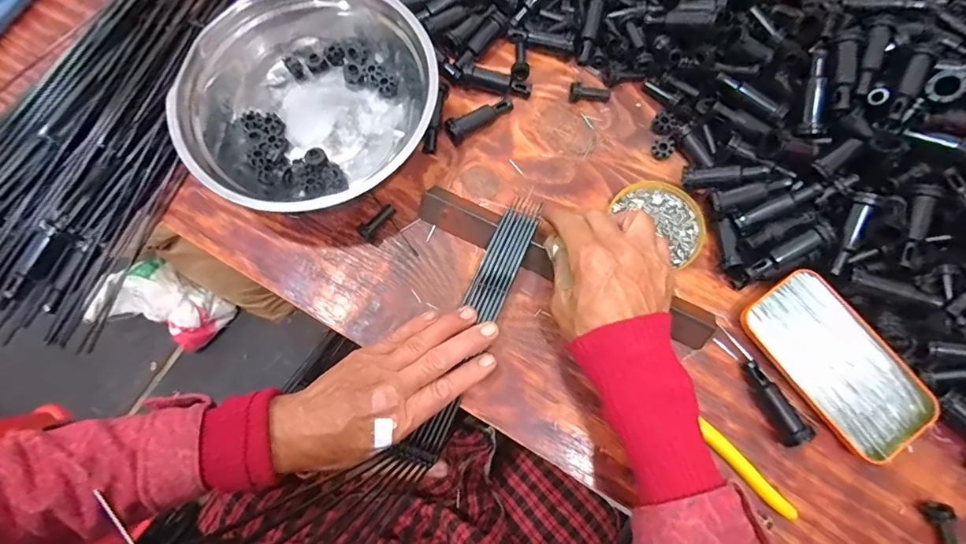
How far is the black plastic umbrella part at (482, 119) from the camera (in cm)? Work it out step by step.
Endpoints: (450, 140), (511, 101)
True span ≈ 6.7 cm
Span in pixels = √((511 - 450)² + (140 - 101)²) = 72 px
Focal length ≈ 450 px
Distance from the camera = focal length · true span / span in pixels = 450 · 6.7 / 72 = 41.9 cm
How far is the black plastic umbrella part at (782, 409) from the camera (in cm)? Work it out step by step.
Endpoints: (741, 365), (804, 442)
True span ≈ 7.8 cm
Span in pixels = √((804 - 741)² + (442 - 365)²) = 99 px
Distance from the camera = focal length · true span / span in pixels = 450 · 7.8 / 99 = 35.5 cm
